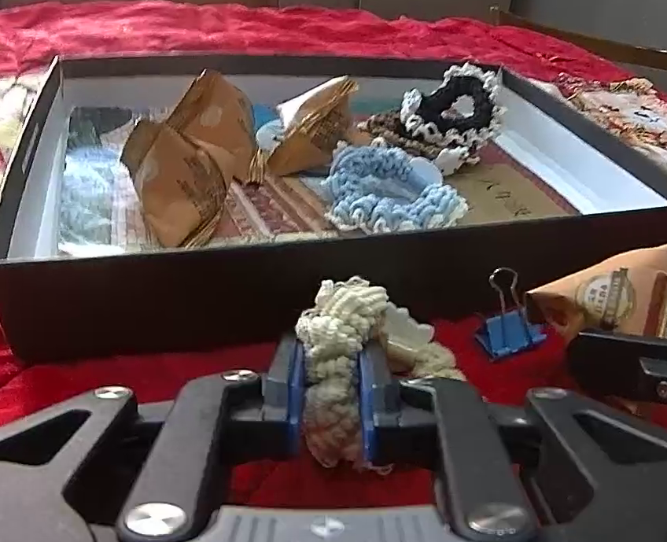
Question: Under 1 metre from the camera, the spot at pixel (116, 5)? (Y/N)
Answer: Y

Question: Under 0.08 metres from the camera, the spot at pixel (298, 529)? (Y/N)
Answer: Y

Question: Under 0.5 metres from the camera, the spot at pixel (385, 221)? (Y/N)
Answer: Y

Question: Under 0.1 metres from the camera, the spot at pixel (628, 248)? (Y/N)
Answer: N

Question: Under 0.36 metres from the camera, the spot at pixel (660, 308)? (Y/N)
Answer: Y

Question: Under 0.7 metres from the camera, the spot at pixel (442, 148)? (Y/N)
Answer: Y

